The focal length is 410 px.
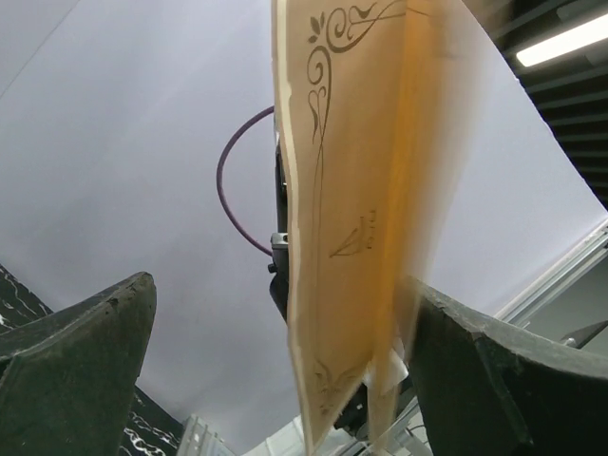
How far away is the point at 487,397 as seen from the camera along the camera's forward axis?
0.279ft

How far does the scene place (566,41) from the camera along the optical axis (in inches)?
90.17

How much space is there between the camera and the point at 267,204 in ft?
2.696

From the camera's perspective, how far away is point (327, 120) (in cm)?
12.0

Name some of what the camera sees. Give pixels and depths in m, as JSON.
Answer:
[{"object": "letter", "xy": [351, 218], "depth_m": 0.136}]

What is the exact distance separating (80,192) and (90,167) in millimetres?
54

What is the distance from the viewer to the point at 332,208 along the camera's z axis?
13.1cm

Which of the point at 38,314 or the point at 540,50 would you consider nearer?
the point at 38,314

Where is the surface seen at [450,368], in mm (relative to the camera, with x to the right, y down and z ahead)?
(36, 35, 103)

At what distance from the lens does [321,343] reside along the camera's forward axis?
0.144m

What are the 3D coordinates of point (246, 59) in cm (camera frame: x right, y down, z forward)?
(-10.5, -30.7, 74.4)

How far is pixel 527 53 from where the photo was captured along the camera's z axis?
257.0 cm

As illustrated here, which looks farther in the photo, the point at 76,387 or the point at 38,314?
the point at 38,314

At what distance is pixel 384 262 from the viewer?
0.144 metres

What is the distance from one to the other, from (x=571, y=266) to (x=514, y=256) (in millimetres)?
110

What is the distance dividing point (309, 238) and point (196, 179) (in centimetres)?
70.8

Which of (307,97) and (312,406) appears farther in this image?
(312,406)

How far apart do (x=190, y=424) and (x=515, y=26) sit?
2.860 meters
